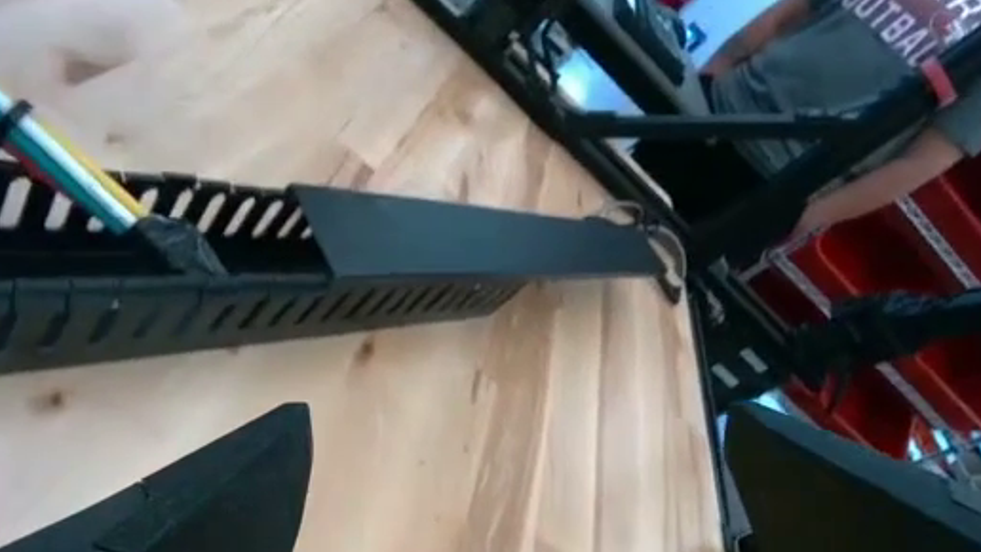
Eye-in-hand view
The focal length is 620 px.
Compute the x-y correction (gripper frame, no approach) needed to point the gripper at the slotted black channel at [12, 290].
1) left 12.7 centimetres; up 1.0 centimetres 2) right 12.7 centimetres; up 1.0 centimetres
1
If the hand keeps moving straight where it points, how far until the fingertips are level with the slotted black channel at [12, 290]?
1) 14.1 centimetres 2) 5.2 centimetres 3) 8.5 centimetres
2
